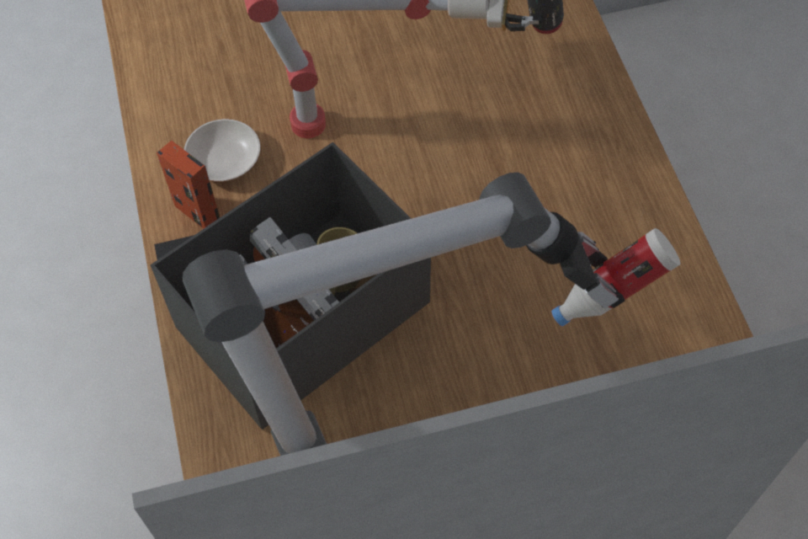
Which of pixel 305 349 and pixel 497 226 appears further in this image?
pixel 305 349

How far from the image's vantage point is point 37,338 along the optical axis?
271.2cm

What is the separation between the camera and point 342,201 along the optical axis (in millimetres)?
2044

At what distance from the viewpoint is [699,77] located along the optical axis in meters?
3.105

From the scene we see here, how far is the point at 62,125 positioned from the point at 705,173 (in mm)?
1753

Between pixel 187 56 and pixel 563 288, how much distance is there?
3.052 ft

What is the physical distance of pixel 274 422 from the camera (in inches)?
60.13

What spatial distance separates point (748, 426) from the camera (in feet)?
5.653

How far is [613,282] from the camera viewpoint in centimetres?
164.7

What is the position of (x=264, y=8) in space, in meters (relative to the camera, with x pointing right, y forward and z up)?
(-0.236, 1.870, 0.441)

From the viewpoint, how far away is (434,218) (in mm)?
1410

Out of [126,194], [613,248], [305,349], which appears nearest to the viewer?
[305,349]

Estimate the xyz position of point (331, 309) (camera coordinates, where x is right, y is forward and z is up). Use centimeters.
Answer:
(-11.5, 174.9, -6.3)

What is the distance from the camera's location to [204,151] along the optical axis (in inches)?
85.59

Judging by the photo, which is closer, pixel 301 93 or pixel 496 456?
pixel 496 456

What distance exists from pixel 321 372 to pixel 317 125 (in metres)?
0.540

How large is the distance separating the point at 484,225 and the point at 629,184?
76.6 cm
